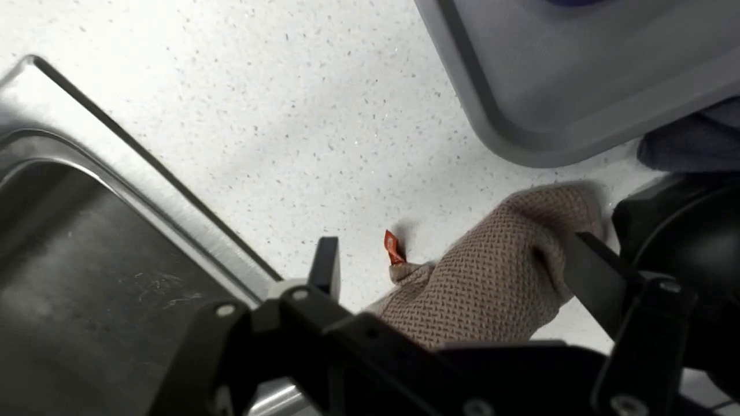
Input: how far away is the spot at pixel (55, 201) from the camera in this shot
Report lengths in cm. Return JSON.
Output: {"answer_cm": 45}
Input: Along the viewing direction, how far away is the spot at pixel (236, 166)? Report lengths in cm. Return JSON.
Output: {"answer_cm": 30}
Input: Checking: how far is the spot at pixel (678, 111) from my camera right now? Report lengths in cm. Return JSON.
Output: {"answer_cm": 26}
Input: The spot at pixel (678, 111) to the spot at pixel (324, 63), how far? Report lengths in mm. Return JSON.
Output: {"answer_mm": 220}
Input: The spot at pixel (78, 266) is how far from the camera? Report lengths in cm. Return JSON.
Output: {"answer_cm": 52}
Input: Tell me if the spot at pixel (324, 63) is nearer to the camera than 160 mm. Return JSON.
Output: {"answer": false}
